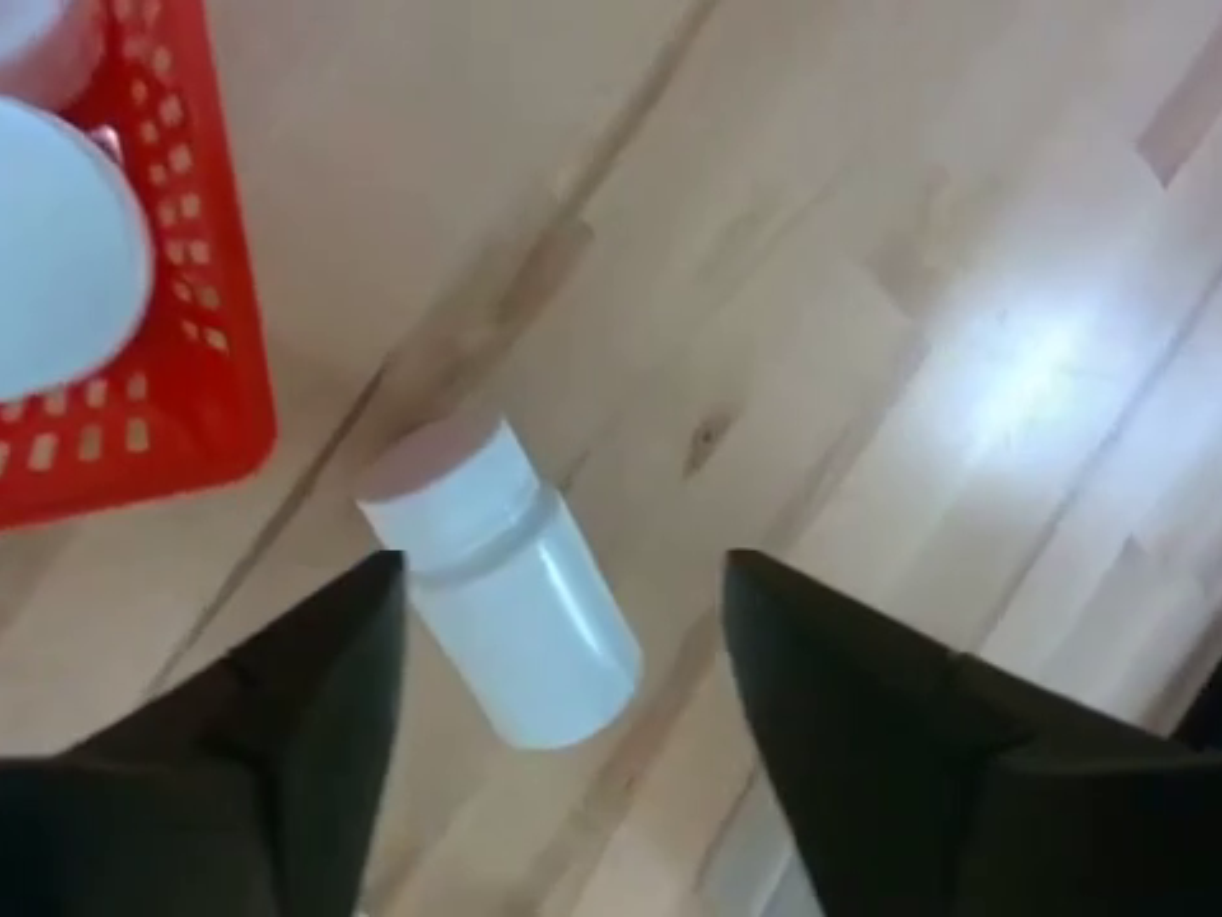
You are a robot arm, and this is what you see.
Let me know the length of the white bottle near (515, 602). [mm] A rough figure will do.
about 76 mm

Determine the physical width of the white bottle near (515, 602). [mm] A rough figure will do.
about 37 mm

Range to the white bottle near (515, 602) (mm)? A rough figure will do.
about 168 mm

